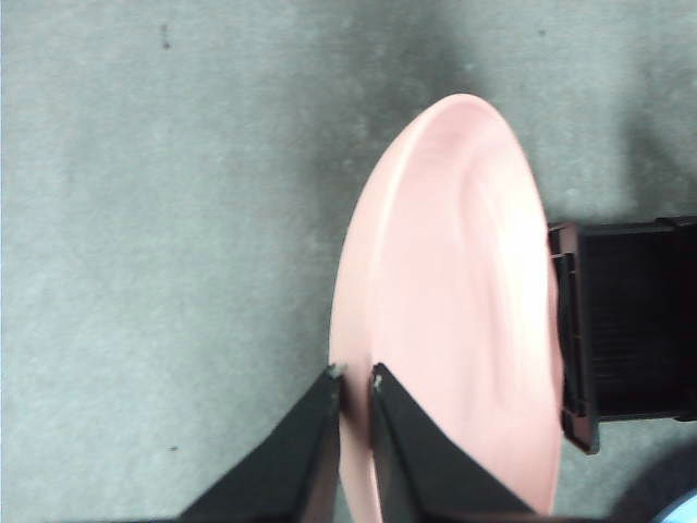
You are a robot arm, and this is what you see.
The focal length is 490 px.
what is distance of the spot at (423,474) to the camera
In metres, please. About 0.076 metres.
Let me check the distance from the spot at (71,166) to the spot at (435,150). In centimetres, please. Around 23.7 centimetres.
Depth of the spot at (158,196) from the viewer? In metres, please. 0.305 metres, roughly.
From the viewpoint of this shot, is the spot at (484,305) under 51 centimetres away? Yes.
